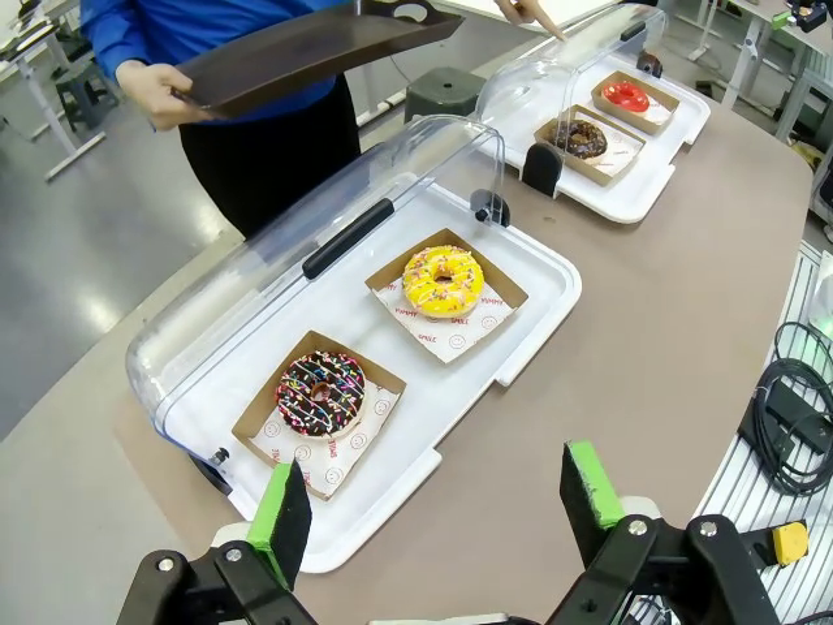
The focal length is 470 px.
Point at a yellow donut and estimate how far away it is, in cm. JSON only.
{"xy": [444, 279], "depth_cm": 54.7}
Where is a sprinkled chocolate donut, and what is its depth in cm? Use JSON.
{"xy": [319, 393], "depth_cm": 46.5}
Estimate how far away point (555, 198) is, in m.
0.642
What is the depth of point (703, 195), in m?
0.640
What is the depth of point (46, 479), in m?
1.290
